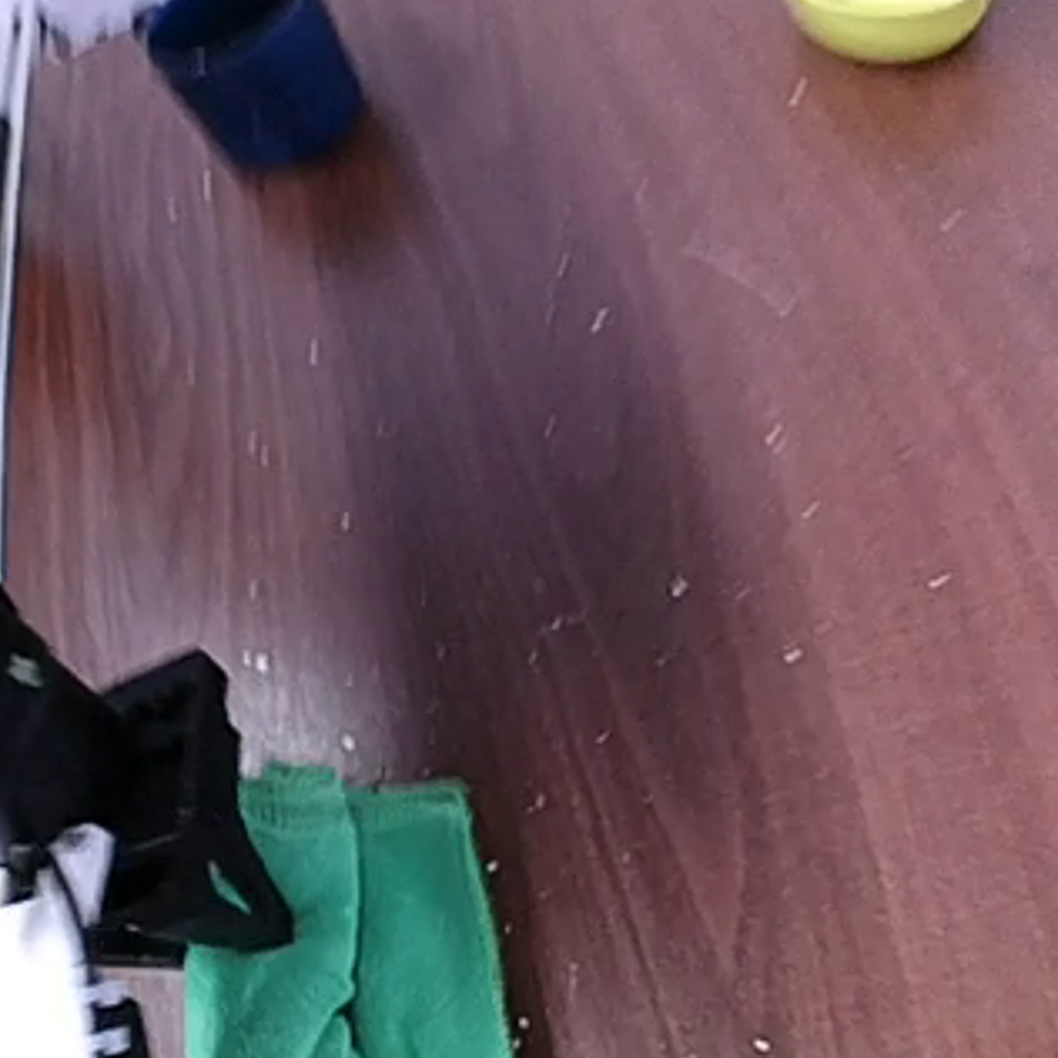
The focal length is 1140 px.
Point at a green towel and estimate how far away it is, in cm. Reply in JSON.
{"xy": [346, 1052], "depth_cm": 33.1}
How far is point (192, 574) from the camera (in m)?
0.465
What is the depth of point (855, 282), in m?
0.413
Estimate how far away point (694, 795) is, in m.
0.364
